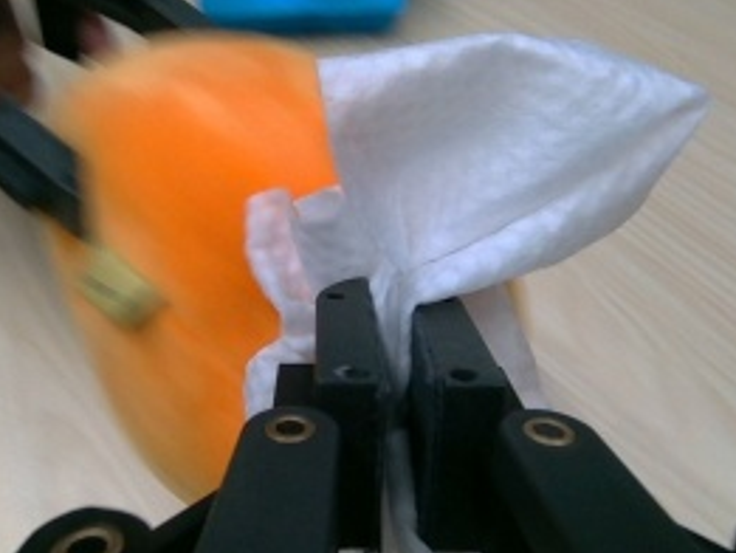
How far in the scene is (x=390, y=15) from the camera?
0.332 metres

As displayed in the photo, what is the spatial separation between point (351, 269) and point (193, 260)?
0.099 feet

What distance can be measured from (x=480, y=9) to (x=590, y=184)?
0.312m

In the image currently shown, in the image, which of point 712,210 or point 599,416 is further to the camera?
point 712,210

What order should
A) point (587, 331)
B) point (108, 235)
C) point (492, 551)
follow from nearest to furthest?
point (492, 551) < point (108, 235) < point (587, 331)

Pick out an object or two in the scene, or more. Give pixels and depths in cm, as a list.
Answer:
- wipe (486, 145): 9.2 cm
- plush (190, 170): 11.5 cm

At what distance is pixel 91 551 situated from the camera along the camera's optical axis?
53 mm

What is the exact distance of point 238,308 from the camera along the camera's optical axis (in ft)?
0.337

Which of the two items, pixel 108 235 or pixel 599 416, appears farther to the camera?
pixel 599 416

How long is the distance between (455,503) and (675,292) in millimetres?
197

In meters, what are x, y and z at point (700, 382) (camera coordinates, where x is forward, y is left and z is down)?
(0.217, -0.113, 0.036)

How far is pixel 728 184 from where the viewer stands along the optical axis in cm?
27.8

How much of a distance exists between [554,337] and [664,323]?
4.2 cm

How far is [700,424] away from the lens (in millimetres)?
207

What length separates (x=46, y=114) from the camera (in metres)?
0.302

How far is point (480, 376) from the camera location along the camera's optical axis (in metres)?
0.075

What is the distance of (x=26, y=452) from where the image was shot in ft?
0.630

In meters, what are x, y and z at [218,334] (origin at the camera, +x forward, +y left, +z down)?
(0.103, 0.026, 0.010)
